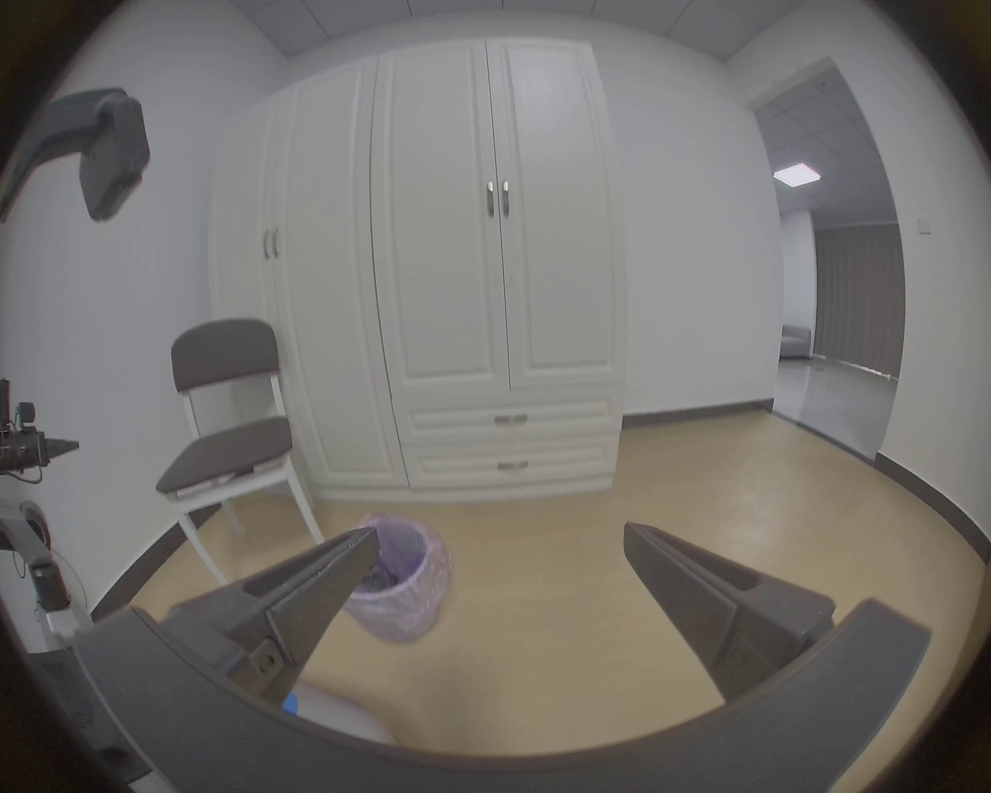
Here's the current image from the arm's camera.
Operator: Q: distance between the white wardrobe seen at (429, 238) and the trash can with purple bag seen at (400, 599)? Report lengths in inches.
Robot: 35.6 inches
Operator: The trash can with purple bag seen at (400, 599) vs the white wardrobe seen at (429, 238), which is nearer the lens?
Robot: the trash can with purple bag
